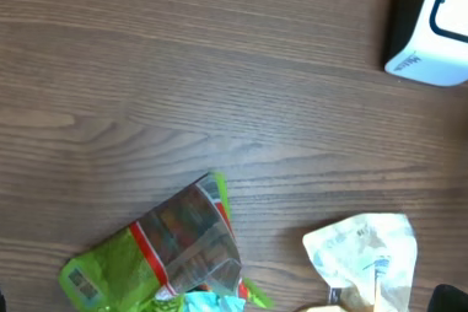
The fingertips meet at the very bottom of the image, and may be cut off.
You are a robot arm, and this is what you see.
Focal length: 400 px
Relative to the gripper's current aim, how far over and up or down is the teal packet (inches)? Reply in plain English.
Roughly 0.1 in to the right and 7.5 in down.
From the camera, how far is the teal packet (inches)? Reply in plain English.
Around 13.5 in.
